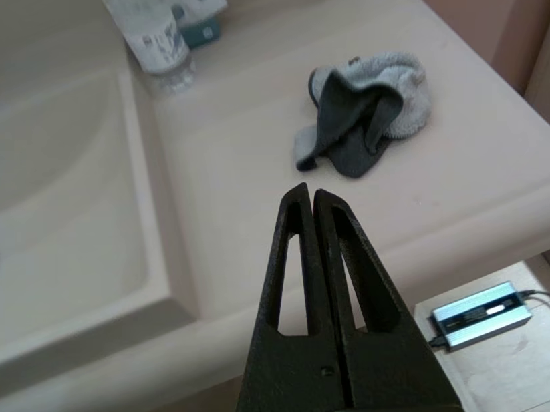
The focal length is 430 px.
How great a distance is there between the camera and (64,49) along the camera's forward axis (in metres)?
0.59

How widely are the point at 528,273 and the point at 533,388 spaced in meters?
0.30

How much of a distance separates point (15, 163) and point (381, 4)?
0.53 meters

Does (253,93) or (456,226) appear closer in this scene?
(456,226)

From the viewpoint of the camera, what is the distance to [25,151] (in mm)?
577

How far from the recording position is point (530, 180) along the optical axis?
376mm

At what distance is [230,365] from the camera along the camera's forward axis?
14.60 inches

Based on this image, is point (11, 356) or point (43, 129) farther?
point (43, 129)

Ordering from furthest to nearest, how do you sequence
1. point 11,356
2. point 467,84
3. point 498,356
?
point 498,356 → point 467,84 → point 11,356

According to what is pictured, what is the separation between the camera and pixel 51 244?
534 mm

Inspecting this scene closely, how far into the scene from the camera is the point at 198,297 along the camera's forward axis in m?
0.39

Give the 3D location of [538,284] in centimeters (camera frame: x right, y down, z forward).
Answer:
(70.3, 21.0, 111.7)

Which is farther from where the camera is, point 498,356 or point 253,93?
point 498,356

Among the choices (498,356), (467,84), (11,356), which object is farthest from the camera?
(498,356)

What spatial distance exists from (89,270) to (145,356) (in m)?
0.16

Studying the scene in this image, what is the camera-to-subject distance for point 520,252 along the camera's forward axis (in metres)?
0.38

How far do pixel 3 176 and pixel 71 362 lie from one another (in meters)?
0.34

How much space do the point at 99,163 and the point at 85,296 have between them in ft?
0.60

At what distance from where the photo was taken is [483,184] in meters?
0.39

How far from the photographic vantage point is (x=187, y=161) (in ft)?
1.61

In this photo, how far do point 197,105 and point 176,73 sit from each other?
2.13 inches

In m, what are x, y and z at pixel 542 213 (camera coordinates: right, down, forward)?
(0.232, 0.006, 0.364)

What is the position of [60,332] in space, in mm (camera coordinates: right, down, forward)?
(-167, 99, 334)
